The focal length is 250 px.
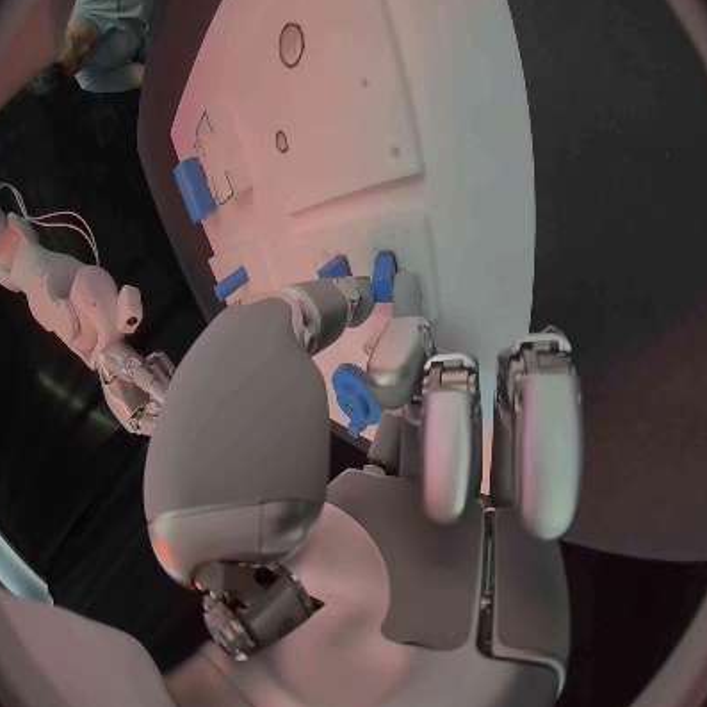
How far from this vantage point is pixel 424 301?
0.137 metres

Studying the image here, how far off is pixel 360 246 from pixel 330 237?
2.5 centimetres

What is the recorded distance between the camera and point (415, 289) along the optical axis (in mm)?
124

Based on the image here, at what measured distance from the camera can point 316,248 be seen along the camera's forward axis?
0.554 feet

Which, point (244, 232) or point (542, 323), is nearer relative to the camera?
point (542, 323)

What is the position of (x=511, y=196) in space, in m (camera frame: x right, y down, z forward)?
(0.069, -0.053, 0.083)

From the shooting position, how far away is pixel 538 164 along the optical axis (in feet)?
0.225

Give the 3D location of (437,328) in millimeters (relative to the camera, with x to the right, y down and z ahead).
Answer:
(53, -12, 147)

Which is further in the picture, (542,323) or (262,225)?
(262,225)

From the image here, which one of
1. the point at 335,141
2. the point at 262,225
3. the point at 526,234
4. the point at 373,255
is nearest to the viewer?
the point at 526,234

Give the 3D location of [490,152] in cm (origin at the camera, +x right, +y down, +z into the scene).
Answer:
(5.8, -6.7, 7.8)

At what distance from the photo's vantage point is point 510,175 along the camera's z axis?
0.078 metres

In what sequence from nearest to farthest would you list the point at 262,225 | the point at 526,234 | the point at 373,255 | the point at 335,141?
the point at 526,234
the point at 335,141
the point at 373,255
the point at 262,225

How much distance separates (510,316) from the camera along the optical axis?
0.367 feet

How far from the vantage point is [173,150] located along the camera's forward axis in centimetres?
24.4

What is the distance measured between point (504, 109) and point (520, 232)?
4.4 centimetres

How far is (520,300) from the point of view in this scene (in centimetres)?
10.4

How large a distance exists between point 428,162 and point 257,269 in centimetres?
19.6

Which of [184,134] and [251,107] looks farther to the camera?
[184,134]

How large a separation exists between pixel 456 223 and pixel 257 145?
156mm

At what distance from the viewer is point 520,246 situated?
91 mm
